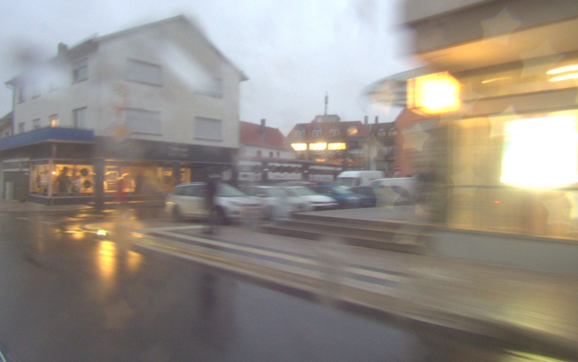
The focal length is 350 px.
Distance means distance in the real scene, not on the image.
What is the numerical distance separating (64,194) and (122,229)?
15.1m

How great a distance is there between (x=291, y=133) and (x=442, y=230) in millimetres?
73256

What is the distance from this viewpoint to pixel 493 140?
21.5 ft

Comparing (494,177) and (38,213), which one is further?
(38,213)

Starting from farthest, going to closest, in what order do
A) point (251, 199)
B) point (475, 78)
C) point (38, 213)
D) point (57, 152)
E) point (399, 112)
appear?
point (399, 112) > point (57, 152) > point (38, 213) > point (251, 199) > point (475, 78)

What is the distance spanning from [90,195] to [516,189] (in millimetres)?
23445

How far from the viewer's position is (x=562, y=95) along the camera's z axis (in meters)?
5.94

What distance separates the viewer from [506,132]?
647 centimetres

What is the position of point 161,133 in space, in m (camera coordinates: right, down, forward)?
(-8.84, -3.20, 23.73)

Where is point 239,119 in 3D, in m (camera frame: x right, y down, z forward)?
(-4.07, -4.82, 28.15)

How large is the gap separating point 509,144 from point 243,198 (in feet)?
26.8

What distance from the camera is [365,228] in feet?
28.0

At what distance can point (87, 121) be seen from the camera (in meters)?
21.7

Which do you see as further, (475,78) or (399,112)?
(399,112)

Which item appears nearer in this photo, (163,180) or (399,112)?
(163,180)

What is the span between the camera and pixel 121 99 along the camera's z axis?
2188 cm

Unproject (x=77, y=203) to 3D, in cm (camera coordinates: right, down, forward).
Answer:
(-1360, 141, 2183)

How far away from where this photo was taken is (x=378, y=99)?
10594 mm

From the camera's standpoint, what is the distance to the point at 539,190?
20.5 ft

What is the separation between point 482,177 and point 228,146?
22631mm

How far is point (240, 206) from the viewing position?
472 inches

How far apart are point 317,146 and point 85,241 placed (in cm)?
5976

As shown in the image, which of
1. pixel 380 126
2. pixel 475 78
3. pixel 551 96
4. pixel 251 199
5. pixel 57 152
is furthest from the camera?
pixel 380 126
